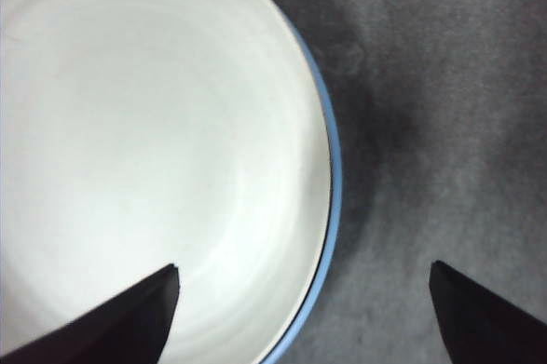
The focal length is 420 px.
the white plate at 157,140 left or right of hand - Left
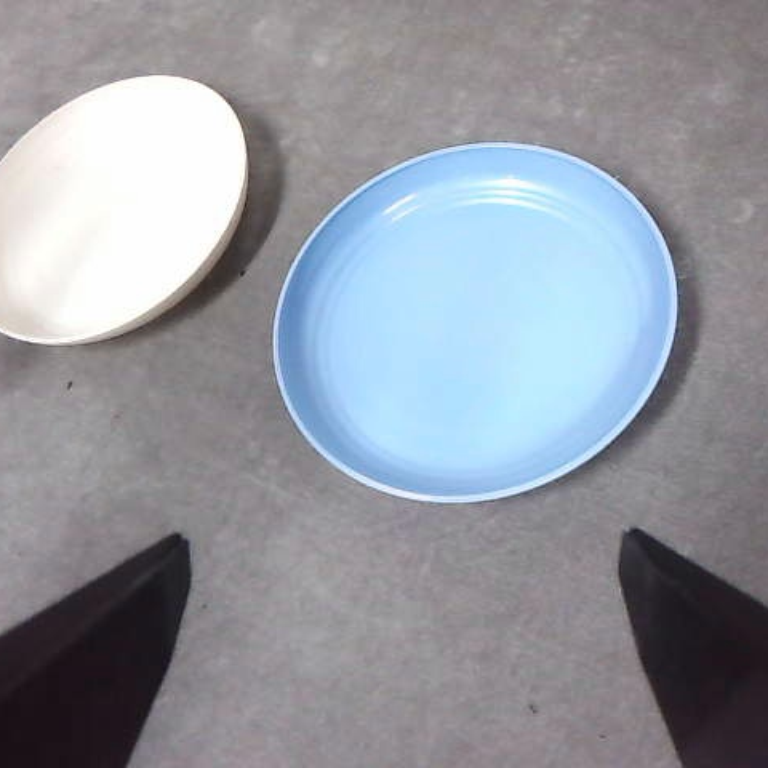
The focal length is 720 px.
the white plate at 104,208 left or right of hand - Left
